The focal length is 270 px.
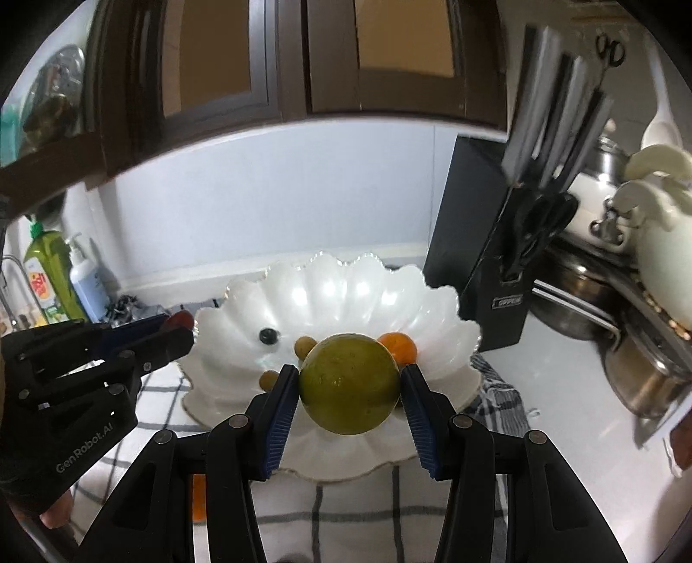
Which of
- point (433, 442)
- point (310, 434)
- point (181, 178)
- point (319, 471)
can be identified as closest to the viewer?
point (433, 442)

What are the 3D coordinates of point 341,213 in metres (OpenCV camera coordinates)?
(-0.013, -0.122, 0.373)

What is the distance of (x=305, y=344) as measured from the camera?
276 millimetres

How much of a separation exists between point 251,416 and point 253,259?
1.139 feet

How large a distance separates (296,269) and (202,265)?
0.178 metres

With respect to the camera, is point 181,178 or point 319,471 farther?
point 181,178

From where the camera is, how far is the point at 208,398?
0.640 ft

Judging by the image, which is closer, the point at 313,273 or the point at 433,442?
the point at 433,442

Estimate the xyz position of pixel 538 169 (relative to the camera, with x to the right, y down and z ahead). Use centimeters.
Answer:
(15.5, -10.5, 16.0)

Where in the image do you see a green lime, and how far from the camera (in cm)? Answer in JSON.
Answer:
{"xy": [349, 383], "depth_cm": 10.3}

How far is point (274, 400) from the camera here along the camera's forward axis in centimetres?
9.1

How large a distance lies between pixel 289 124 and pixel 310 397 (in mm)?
339

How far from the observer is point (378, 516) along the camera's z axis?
15.3 cm

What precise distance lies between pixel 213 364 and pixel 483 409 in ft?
0.905

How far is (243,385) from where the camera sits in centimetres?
24.9

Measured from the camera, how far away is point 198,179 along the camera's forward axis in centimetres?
31.0

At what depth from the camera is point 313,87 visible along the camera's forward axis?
31.0 centimetres

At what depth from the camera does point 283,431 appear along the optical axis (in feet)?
0.286
